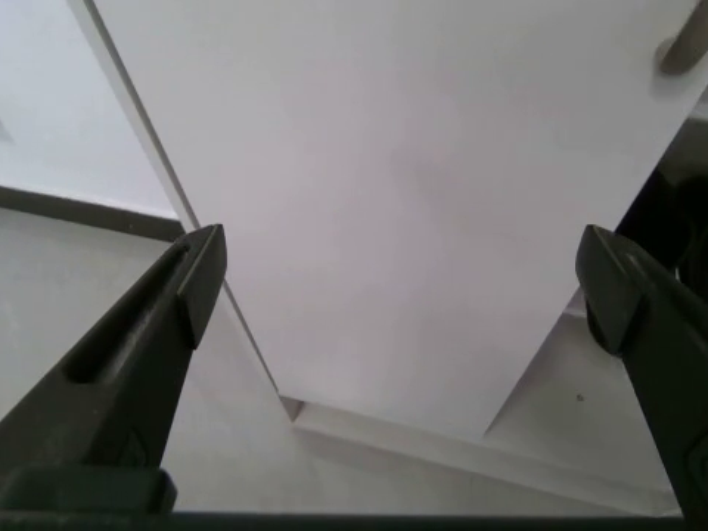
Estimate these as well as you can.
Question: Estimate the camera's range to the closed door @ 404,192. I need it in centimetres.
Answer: Approximately 30.7 cm.

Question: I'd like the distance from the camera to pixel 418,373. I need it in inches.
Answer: Its depth is about 20.9 in.

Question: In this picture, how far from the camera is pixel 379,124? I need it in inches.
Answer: I'd estimate 10.6 in.

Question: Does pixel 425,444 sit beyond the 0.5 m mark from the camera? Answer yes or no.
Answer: yes

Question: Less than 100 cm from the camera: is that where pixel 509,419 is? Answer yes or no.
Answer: yes

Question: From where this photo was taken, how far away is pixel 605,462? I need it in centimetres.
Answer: 62.3 cm, roughly.

